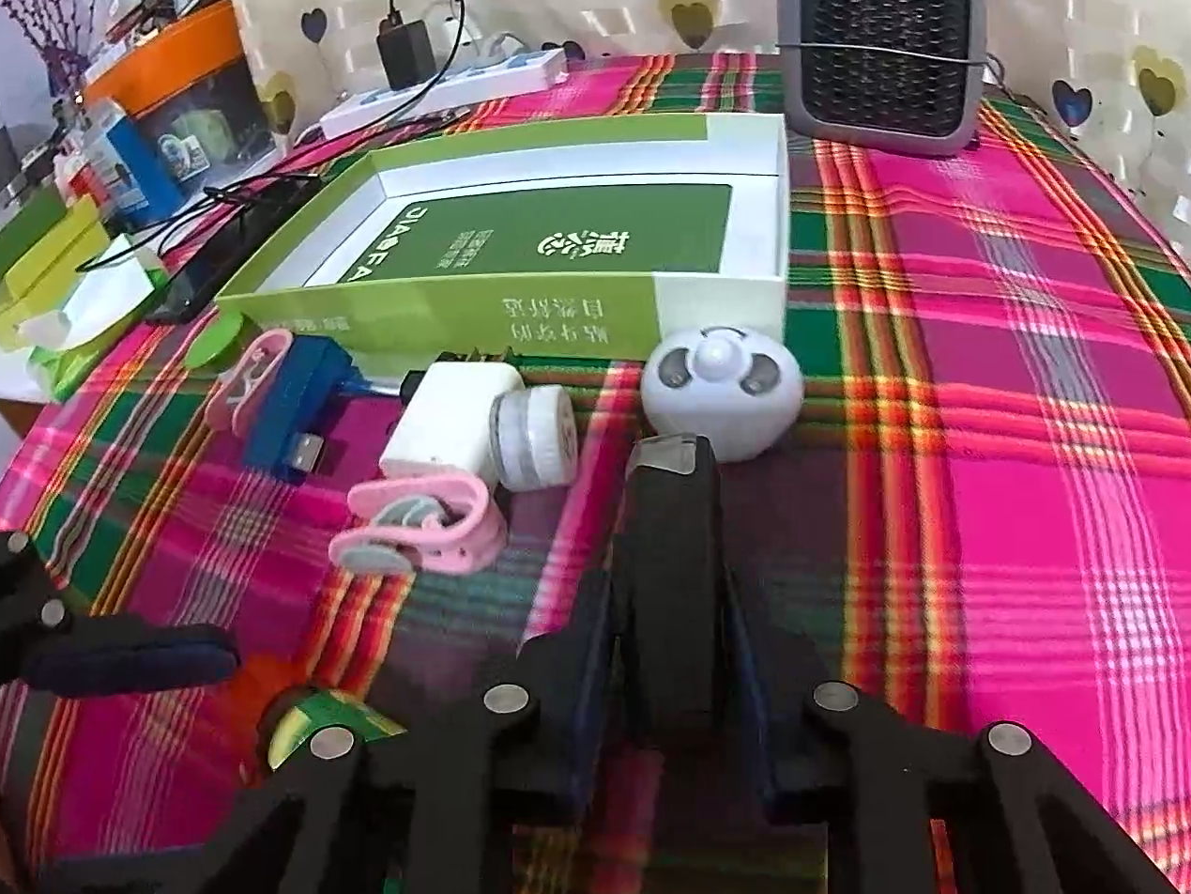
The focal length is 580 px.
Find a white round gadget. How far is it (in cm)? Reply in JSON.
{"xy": [724, 391], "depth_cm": 15.2}
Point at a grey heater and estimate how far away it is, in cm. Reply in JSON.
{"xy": [883, 57], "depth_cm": 24.2}
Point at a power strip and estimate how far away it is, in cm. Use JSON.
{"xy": [451, 85], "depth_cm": 42.8}
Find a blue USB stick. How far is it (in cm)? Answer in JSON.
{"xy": [292, 414], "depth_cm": 16.5}
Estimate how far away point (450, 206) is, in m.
0.283
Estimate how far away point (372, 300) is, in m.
0.183
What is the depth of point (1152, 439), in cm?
14.6
